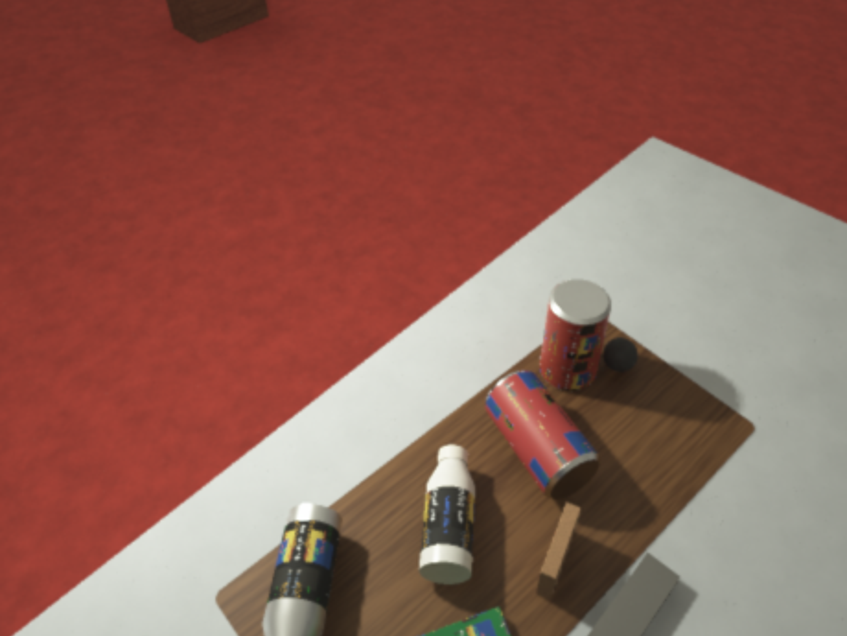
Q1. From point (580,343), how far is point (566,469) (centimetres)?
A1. Roughly 13.8 cm

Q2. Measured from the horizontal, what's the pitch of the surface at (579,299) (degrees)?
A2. Roughly 0 degrees

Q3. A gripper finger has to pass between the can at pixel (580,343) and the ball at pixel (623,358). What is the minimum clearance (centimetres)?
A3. Roughly 0.8 cm

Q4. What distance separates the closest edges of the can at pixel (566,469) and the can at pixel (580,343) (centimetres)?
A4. Roughly 2.6 cm

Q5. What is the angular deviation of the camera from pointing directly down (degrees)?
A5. Roughly 42 degrees

